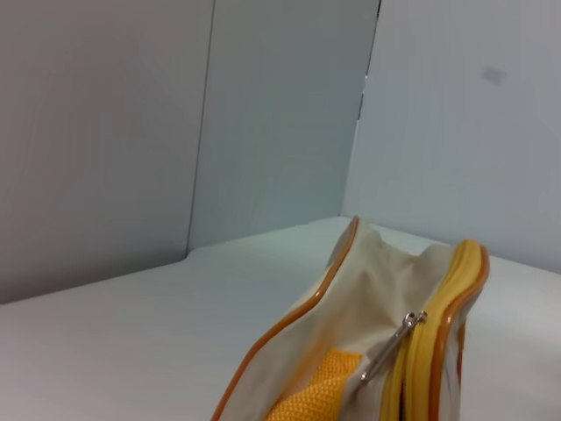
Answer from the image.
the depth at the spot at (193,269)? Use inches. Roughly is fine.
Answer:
Close to 22 in.
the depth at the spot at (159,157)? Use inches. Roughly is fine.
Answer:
Close to 22 in.
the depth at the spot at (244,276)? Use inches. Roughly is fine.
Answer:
Close to 22 in.
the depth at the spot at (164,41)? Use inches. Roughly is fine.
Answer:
Close to 20 in.
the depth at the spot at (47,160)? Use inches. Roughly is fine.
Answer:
Close to 17 in.
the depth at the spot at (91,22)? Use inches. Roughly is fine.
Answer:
Close to 18 in.
